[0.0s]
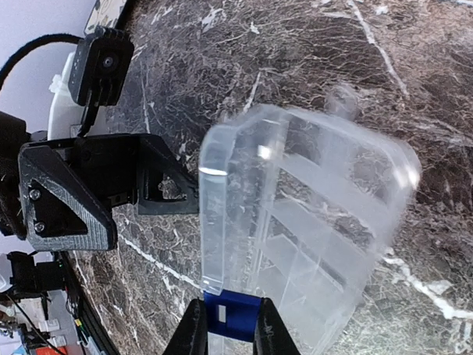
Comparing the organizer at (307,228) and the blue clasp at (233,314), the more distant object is the organizer.
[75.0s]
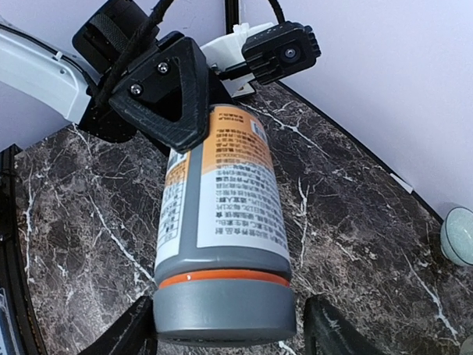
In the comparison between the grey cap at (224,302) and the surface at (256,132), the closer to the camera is the grey cap at (224,302).
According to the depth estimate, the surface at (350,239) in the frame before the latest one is 5.6 in from the camera.
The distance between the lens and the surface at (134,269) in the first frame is 11.3 in.
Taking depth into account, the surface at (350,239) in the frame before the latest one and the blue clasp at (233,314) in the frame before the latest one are 3.5 in apart.
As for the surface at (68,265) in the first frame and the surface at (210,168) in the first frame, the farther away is the surface at (68,265) in the first frame.
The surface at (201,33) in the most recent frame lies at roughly 28.1 in from the camera.
